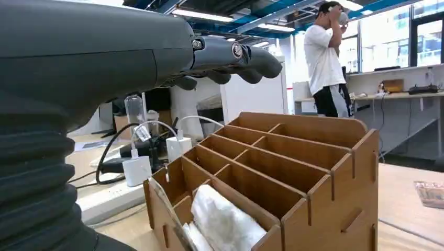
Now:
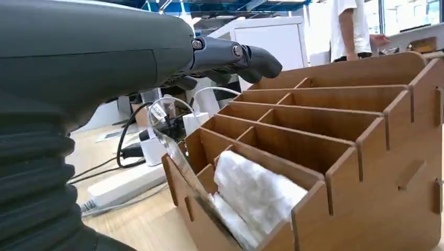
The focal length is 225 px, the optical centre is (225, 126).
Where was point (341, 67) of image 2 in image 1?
[307, 120]
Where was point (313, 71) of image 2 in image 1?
[286, 118]
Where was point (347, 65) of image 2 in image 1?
[312, 120]
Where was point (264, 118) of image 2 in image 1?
[240, 158]
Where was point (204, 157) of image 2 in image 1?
[184, 184]
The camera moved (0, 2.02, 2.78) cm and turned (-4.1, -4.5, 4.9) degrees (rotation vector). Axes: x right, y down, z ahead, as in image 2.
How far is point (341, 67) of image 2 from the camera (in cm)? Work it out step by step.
Match in image 1: (307, 120)
Lens distortion: small
Corrected for the turn = (307, 120) rotated by (4.1, 4.5, -4.9) degrees = (327, 95)
Disparity in y = 95 - 67 = 28 px
Pixels from centre = 95 - 126 = -31 px
Depth = (focal length * move down - pixels from centre * move ahead) / disparity = (225 * 2.02 - (-31) * 2.78) / 28 = (454.5 - (-86.18)) / 28 = 540.68 / 28 = 19.3 cm
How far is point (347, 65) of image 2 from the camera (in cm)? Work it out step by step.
Match in image 1: (312, 120)
Lens distortion: small
Corrected for the turn = (312, 120) rotated by (4.1, 4.5, -4.9) degrees = (332, 95)
Disparity in y = 95 - 65 = 30 px
Pixels from centre = 95 - 126 = -31 px
Depth = (focal length * move down - pixels from centre * move ahead) / disparity = (225 * 2.02 - (-31) * 2.78) / 30 = (454.5 - (-86.18)) / 30 = 540.68 / 30 = 18.0 cm
